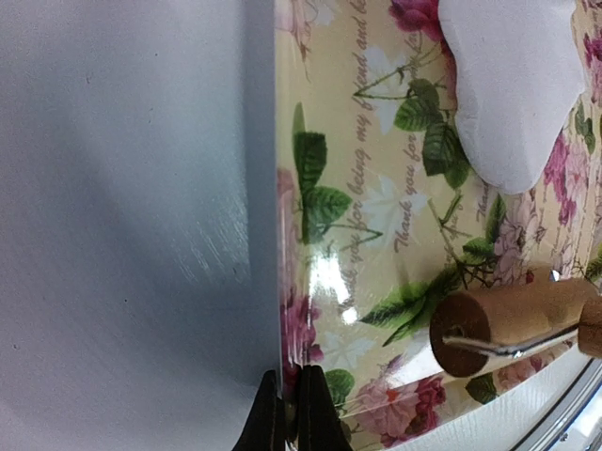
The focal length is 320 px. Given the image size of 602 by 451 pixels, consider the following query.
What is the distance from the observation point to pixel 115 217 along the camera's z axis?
0.07m

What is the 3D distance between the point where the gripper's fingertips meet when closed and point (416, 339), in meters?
0.05

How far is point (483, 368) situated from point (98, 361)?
0.386 feet

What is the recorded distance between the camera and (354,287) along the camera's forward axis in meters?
0.09

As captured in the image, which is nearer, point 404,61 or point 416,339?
point 404,61

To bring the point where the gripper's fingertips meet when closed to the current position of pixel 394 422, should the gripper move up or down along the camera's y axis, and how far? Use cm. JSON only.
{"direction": "down", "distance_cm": 2.9}

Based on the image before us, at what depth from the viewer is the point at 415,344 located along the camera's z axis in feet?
0.35

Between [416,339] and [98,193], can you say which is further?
[416,339]

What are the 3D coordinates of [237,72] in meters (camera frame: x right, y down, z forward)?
(-0.014, -0.036, 0.073)

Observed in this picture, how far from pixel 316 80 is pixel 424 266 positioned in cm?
6.7

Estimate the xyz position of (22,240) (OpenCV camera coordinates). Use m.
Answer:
(-0.074, 0.006, 0.066)

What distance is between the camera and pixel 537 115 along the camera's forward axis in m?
0.10

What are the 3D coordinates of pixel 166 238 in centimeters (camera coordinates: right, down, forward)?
(-3.2, 0.5, 7.7)

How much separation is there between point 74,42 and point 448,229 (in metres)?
0.12

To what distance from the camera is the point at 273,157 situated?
0.08 meters

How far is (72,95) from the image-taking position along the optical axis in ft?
0.21

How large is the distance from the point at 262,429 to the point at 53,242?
7.1 cm

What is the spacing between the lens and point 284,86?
0.246 feet

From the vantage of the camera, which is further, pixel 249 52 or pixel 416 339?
pixel 416 339

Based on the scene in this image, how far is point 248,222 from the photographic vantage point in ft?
0.27

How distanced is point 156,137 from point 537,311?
5.06 inches

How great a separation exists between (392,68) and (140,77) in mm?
68

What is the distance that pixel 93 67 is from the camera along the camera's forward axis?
0.206 ft

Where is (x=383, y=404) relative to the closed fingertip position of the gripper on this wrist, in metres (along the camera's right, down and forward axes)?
(0.036, 0.022, 0.017)

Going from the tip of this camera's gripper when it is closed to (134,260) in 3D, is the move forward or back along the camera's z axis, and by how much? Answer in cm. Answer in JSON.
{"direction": "back", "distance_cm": 1.8}
